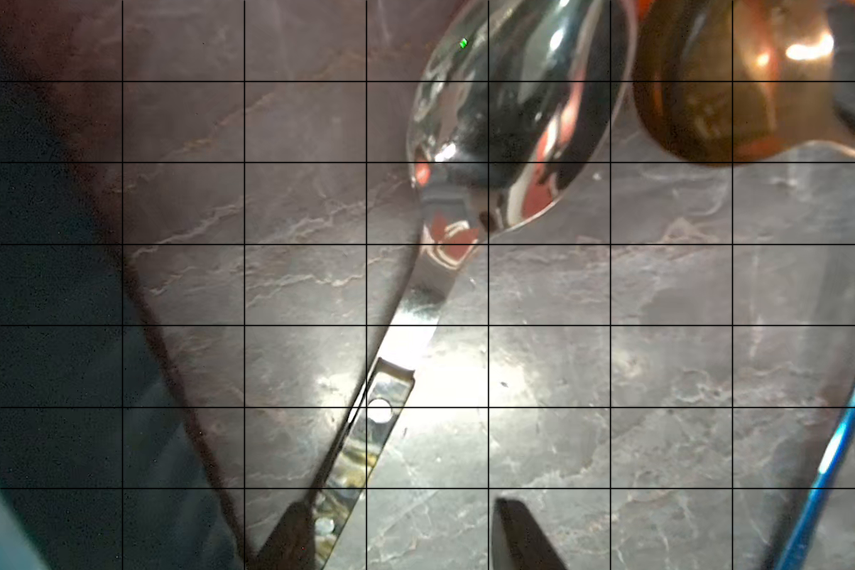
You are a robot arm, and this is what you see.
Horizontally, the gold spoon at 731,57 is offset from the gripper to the right.
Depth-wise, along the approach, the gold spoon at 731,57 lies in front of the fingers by 4.2 centimetres.
